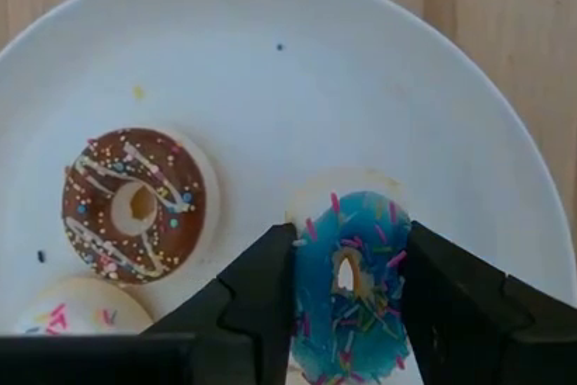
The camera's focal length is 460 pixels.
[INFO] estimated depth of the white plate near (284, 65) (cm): 14
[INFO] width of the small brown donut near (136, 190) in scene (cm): 4
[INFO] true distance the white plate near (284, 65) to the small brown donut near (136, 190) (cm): 6
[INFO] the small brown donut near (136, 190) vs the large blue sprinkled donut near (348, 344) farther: small brown donut
